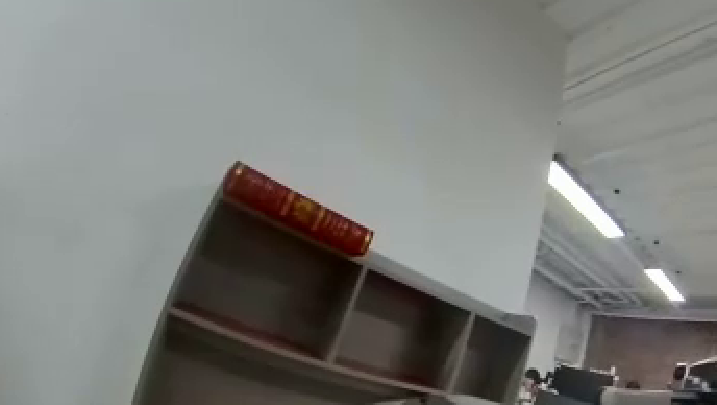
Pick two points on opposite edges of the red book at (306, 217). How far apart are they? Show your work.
Actual size ≈ 26.6 cm
Edge pixels: (227, 178), (367, 248)
Apparent size = √((367 - 227)² + (248 - 178)²) = 157 px
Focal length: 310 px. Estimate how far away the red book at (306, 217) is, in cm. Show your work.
Depth = focal length × actual size / apparent size = 310 × 26.6 / 157 = 52.5 cm
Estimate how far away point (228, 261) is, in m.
0.59
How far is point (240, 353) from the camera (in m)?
0.59
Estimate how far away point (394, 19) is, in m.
0.88
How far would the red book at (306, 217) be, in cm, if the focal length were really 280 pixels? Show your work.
Depth = focal length × actual size / apparent size = 280 × 26.6 / 157 = 47.4 cm
